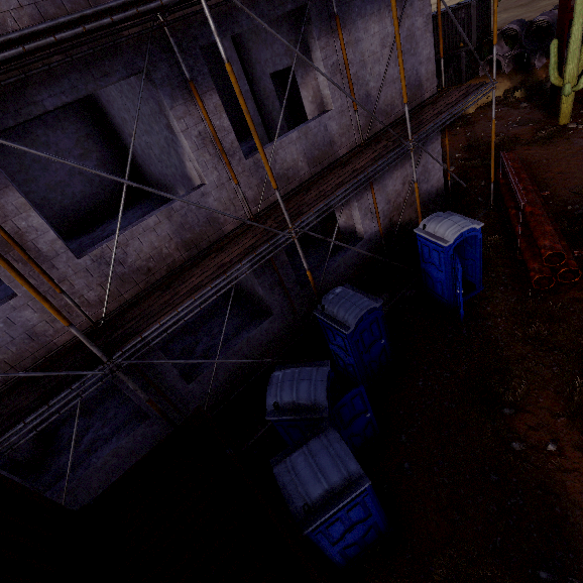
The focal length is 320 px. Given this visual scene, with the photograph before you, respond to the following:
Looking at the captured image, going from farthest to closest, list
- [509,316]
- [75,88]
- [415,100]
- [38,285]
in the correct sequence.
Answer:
[415,100], [509,316], [38,285], [75,88]

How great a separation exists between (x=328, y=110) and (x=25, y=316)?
8120 millimetres

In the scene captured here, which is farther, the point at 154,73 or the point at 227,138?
the point at 227,138

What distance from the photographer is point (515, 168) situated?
38.1 ft

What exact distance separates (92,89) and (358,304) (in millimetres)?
6276

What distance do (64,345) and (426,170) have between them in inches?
466

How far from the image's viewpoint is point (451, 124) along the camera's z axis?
1932cm

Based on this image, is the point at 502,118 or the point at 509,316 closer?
the point at 509,316

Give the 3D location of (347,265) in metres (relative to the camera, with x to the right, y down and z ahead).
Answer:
(1.80, -0.85, 10.49)

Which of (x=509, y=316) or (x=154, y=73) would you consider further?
(x=509, y=316)

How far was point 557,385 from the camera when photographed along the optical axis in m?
6.83

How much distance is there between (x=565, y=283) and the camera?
8602mm

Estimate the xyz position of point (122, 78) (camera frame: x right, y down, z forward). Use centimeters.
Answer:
(-291, -368, 538)

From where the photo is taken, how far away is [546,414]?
6528mm

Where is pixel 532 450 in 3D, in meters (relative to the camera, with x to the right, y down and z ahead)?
(4.43, 2.92, 6.16)

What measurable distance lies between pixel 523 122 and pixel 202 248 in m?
18.4

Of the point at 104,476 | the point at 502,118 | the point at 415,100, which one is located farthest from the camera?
the point at 502,118

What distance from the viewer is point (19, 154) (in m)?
10.6

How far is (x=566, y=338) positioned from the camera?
749cm

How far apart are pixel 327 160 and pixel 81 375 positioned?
292 inches

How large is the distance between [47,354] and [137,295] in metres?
1.84

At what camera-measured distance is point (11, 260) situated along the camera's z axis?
5.26m

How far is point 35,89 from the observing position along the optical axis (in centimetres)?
477
